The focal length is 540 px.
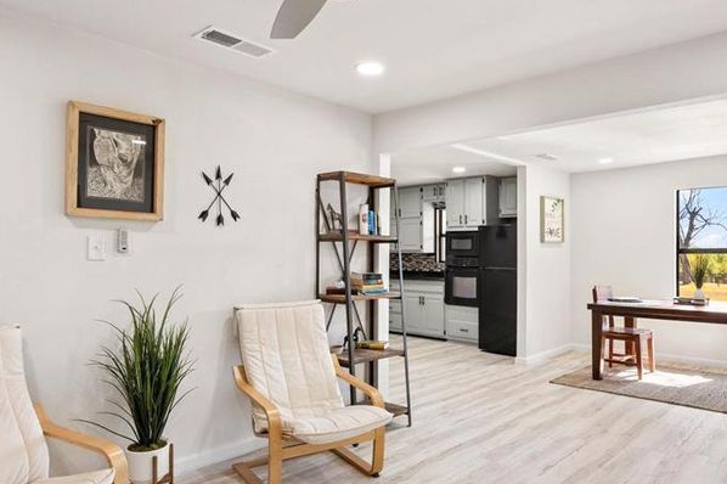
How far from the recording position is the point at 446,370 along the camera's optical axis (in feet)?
18.9

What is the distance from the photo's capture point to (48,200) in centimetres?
276

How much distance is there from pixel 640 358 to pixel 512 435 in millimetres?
2368

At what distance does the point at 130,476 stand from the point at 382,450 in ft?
4.22

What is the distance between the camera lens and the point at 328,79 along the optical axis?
3513mm

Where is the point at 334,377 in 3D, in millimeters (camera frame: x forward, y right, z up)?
(3402, -173, -861)

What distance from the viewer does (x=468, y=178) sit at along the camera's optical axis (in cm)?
719

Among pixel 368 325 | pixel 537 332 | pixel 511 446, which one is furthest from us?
pixel 537 332

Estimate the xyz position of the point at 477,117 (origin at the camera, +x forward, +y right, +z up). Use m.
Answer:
(3.69, 0.79, 0.85)

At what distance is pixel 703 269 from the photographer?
5921mm

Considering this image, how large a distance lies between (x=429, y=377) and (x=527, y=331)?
54.0 inches

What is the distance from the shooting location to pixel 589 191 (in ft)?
22.4

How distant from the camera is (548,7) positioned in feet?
8.05

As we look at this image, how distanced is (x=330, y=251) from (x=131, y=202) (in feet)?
4.71

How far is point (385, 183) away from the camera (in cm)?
412

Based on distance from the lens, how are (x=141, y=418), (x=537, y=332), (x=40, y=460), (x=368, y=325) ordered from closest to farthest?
(x=40, y=460) < (x=141, y=418) < (x=368, y=325) < (x=537, y=332)

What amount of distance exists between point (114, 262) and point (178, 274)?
0.35 m

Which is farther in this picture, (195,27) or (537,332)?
(537,332)

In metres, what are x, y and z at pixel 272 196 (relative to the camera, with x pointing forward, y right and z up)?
(3.66, -0.59, 0.30)

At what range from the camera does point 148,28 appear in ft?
9.32

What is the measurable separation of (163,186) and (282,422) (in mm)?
1471

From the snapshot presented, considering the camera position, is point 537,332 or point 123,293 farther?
point 537,332

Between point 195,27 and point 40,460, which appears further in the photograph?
point 195,27
